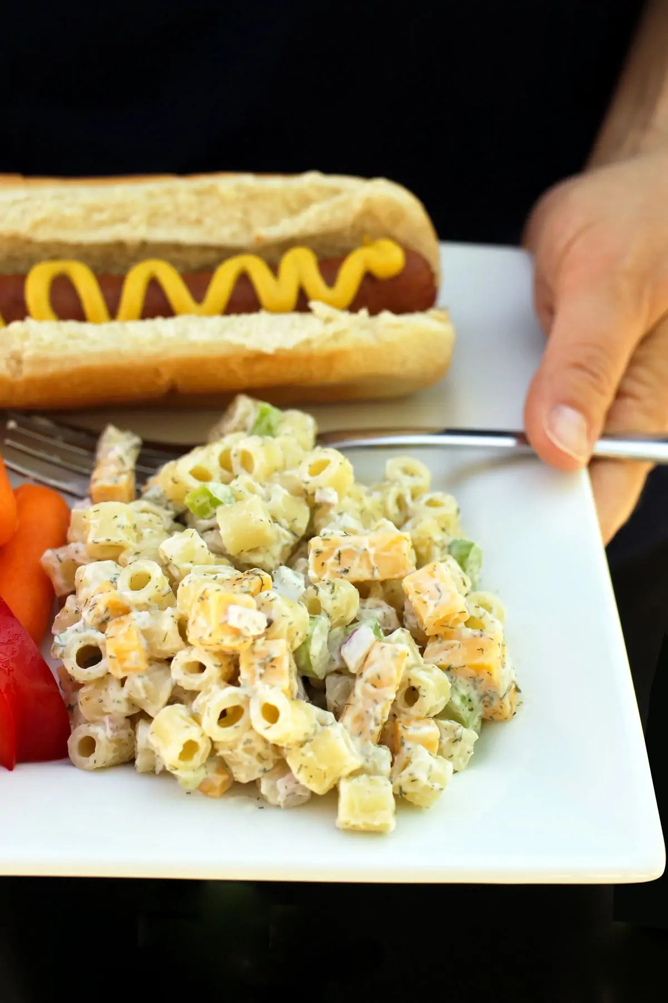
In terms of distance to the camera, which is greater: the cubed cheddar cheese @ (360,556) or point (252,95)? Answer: Point (252,95).
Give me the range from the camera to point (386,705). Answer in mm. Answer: About 342 millimetres.
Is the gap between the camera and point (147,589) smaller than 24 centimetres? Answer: No.
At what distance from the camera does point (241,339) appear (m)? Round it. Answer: About 0.46 metres.
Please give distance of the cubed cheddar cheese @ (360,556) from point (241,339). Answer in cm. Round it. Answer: About 12 centimetres.
